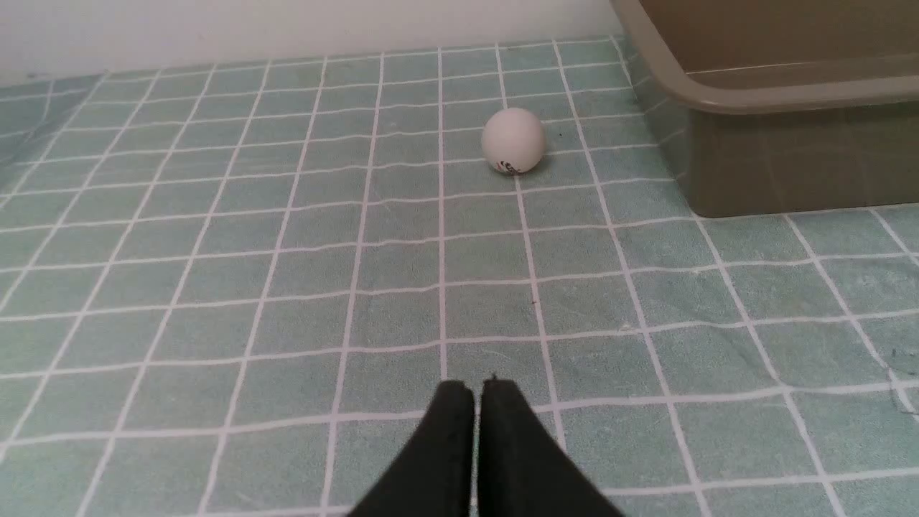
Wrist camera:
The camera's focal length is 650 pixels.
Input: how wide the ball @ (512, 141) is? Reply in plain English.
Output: 1.5 in or so.
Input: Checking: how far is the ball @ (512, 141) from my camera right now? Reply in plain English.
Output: Roughly 15.1 in from the viewpoint.
